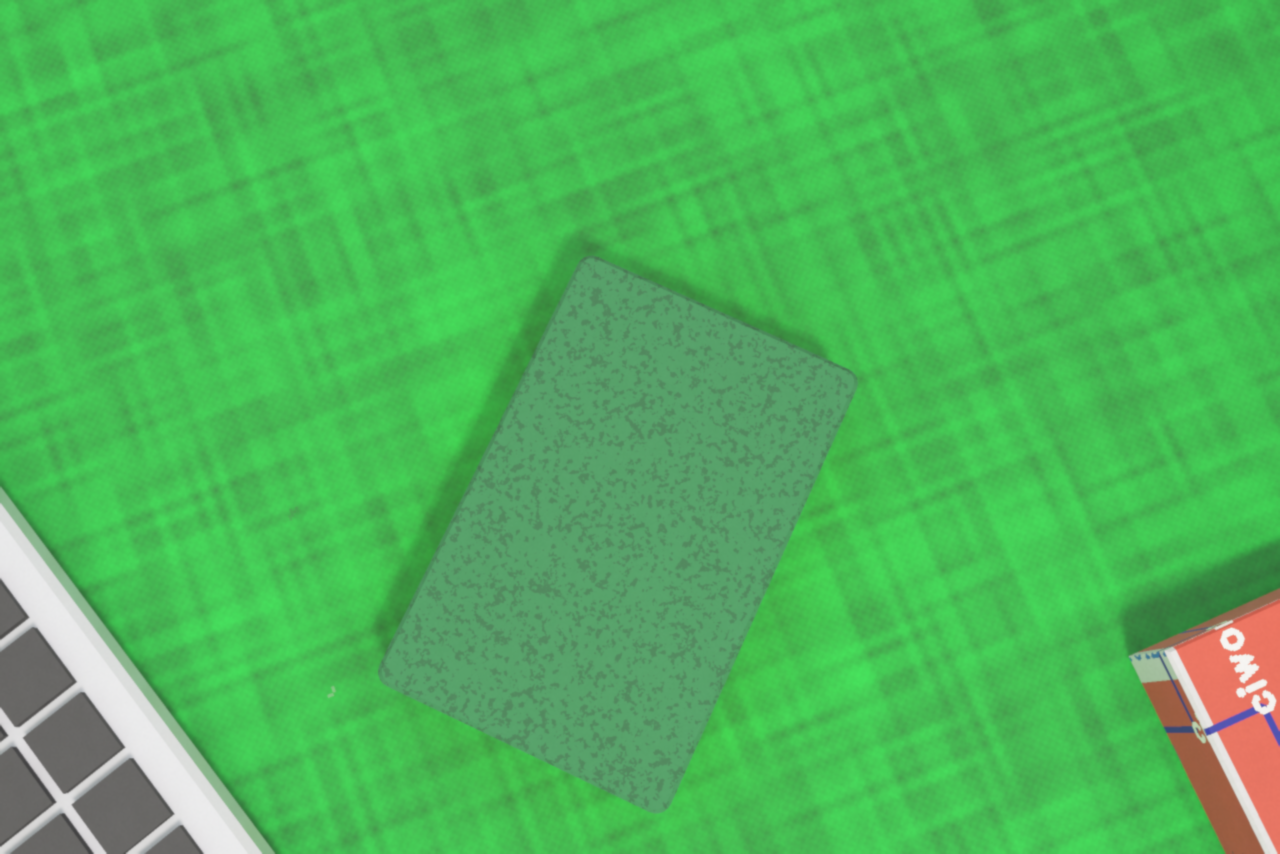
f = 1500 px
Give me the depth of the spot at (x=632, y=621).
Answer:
33.4 cm
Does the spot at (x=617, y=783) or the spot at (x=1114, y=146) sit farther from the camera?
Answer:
The spot at (x=1114, y=146)
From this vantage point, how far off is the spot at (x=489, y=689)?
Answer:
33.0 cm
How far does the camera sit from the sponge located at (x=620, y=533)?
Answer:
33.8 cm
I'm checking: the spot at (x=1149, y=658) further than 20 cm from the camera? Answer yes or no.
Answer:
Yes
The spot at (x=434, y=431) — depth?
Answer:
37.0 cm
